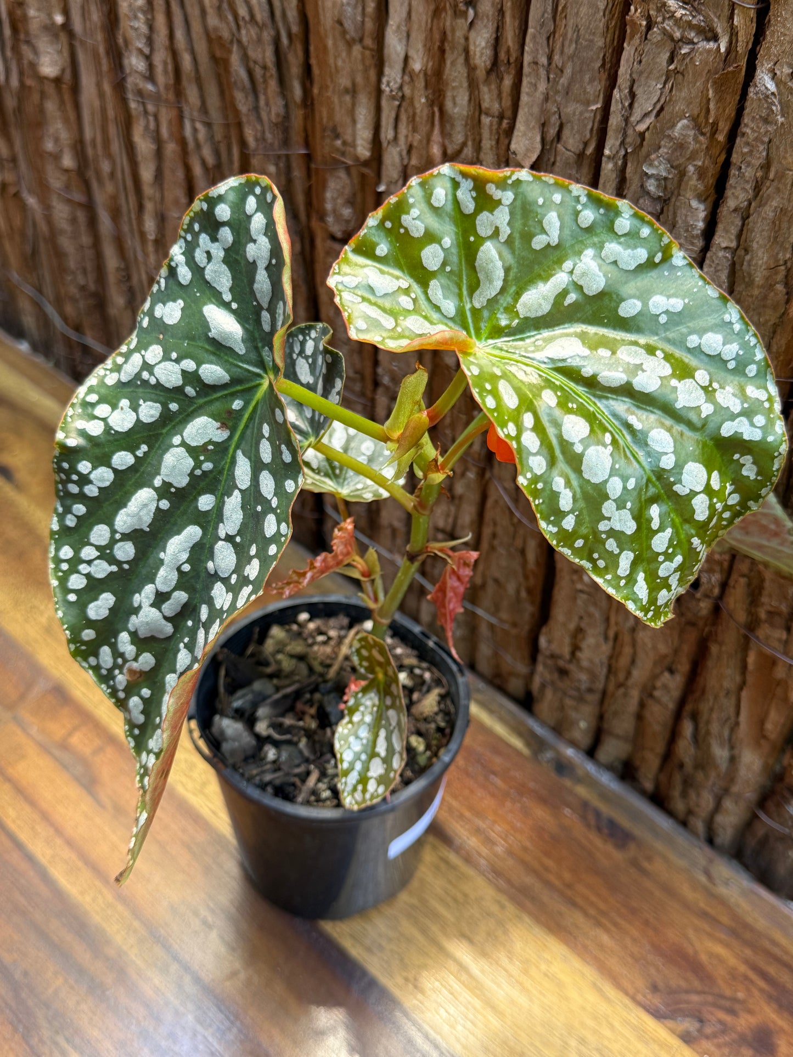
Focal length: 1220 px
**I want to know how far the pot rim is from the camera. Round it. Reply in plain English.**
Close to 54 cm.

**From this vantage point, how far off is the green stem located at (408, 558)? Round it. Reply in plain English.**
Looks like 51 cm.

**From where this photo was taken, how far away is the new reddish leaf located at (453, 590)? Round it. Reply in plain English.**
It's about 51 cm away.

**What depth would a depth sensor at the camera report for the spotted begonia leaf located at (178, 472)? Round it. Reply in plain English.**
Estimated at 42 cm.

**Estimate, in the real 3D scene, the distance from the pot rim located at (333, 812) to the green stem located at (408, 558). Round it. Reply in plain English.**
About 12 cm.

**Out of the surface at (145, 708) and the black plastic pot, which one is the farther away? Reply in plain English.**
The black plastic pot is further away.

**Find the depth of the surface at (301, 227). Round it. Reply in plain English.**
It's 65 cm away.

